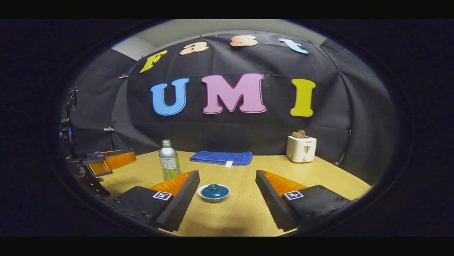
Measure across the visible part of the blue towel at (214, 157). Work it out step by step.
Real size ≈ 35.1 cm
Edges: (189, 157), (251, 158)
Apparent size = √((251 - 189)² + (158 - 157)²) = 62 px
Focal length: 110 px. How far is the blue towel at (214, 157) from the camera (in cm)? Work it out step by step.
Distance from the camera = focal length × real size / apparent size = 110 × 35.1 / 62 = 62.3 cm
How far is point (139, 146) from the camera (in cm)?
62.3
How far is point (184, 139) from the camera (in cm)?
69.7
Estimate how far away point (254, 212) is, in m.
0.19
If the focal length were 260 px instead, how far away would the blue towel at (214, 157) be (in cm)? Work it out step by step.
Distance from the camera = focal length × real size / apparent size = 260 × 35.1 / 62 = 147.2 cm
